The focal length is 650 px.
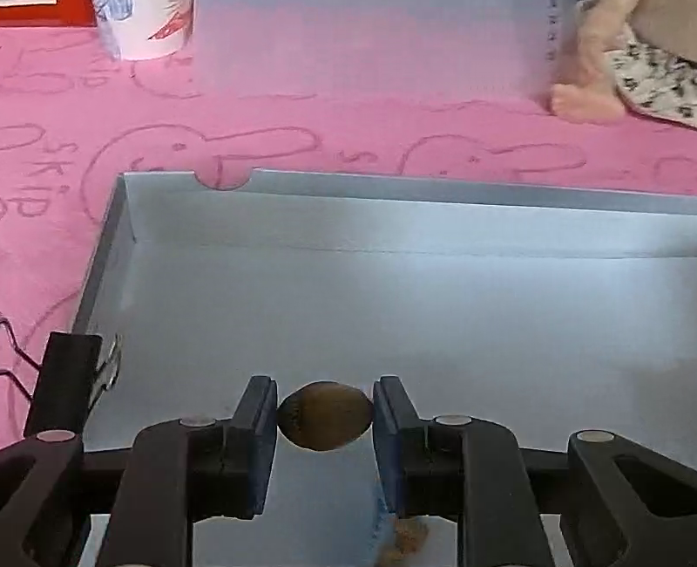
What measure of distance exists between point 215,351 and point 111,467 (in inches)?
4.63

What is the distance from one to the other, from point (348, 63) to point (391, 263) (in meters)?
0.15

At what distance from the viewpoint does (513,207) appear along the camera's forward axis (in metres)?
0.24

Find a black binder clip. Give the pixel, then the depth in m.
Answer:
(63, 376), 0.160 m

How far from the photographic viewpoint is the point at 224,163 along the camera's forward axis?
290 mm

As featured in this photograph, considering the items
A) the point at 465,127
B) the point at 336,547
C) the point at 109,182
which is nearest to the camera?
the point at 336,547

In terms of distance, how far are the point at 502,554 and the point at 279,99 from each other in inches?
11.70

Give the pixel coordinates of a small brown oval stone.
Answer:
[324, 415]

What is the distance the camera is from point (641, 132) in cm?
35.3

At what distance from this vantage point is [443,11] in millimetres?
341

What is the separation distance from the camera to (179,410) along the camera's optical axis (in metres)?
0.19

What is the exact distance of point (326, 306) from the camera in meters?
0.23

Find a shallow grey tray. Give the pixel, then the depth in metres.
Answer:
(455, 210), 0.242 metres

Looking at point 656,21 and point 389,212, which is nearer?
point 389,212

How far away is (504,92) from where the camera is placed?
358 millimetres

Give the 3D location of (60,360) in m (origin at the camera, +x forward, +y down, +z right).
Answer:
(0.163, 0.022, -0.077)

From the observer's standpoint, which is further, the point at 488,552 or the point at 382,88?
the point at 382,88

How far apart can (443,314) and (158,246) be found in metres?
0.11

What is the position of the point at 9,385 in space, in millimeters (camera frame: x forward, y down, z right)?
(193, 35, -112)

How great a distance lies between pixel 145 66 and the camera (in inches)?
13.42
